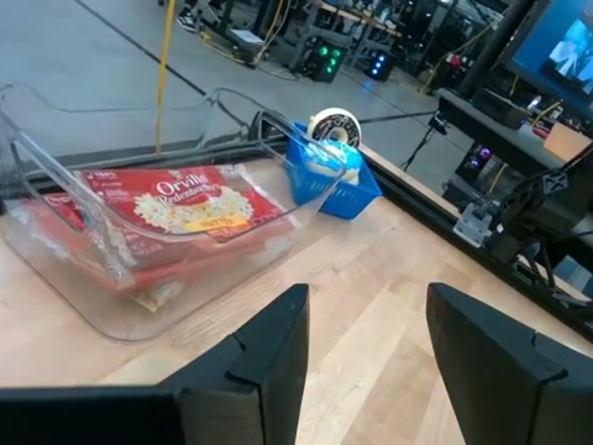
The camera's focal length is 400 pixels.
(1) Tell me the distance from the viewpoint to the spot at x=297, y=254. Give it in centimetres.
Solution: 43.1 centimetres
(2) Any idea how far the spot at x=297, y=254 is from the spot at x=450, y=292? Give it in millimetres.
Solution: 339 millimetres
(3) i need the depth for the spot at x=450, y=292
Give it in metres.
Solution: 0.094 metres
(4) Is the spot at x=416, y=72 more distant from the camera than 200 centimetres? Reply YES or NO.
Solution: YES
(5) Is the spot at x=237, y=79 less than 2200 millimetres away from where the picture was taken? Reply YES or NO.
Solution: NO
